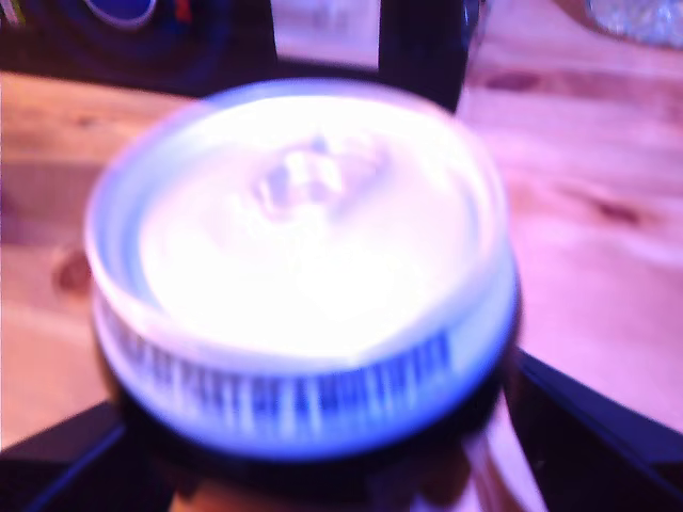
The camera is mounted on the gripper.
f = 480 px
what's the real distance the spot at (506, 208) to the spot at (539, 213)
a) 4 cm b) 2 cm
b)
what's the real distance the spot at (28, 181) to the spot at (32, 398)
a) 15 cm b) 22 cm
a)
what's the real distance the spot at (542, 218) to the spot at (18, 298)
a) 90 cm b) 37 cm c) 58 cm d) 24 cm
d)
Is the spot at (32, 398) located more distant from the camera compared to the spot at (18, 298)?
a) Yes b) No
b)
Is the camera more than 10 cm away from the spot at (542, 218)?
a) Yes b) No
a)
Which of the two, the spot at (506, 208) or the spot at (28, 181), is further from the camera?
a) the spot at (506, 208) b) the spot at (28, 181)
b)
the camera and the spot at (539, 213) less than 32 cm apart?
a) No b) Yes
b)
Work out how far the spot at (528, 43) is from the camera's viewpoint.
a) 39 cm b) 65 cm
a)
